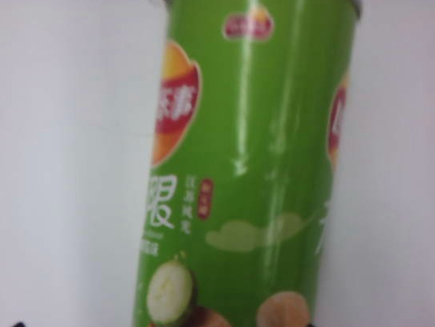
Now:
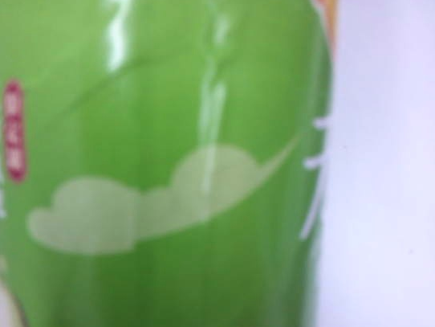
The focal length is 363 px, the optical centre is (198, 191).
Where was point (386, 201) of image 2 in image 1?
out of view
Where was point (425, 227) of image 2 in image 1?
out of view
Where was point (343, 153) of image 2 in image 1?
out of view
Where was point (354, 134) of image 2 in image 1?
out of view
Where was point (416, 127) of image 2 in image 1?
out of view
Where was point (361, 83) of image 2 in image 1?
out of view
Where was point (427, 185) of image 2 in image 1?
out of view
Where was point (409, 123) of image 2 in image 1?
out of view
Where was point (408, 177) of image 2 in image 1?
out of view
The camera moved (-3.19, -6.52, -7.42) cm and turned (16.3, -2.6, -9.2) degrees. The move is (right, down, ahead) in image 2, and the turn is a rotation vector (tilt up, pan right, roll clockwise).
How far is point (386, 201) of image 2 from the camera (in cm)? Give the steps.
Same point in image 1: out of view, so can't triangulate
Depth by eye ≈ 25.2 cm
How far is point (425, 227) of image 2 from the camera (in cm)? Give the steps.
Same point in image 1: out of view, so can't triangulate
Depth by eye ≈ 24.1 cm
